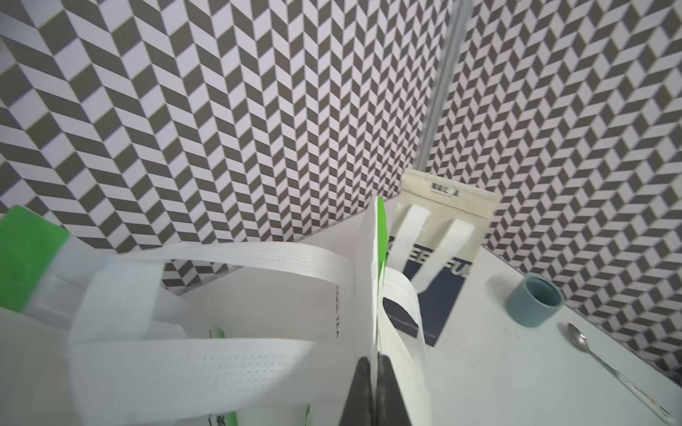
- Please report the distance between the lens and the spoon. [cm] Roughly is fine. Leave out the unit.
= 45
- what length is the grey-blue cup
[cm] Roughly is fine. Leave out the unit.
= 10
